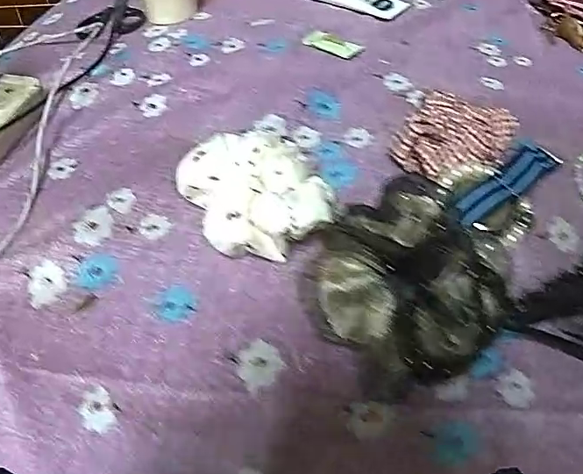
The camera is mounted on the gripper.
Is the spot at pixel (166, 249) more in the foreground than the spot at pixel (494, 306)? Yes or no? no
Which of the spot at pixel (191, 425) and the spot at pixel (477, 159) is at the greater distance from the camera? the spot at pixel (477, 159)
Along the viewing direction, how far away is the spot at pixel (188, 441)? 22.0 cm
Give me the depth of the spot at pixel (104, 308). 26.9 cm
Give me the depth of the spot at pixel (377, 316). 22.9 cm
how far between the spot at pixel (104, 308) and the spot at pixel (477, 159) 24.4 cm
